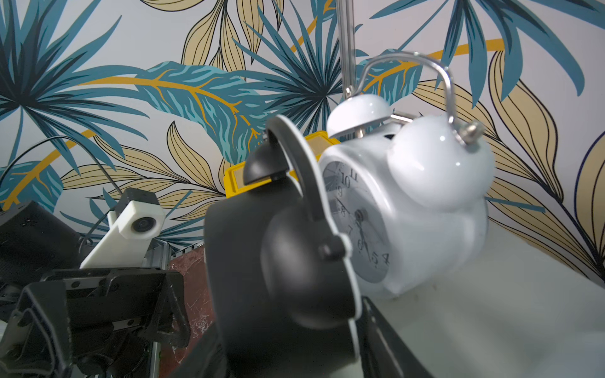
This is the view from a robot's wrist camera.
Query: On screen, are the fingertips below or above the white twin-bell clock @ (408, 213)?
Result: Below
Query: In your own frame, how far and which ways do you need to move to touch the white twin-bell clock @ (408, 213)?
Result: Right 41 mm / up 44 mm / forward 5 mm
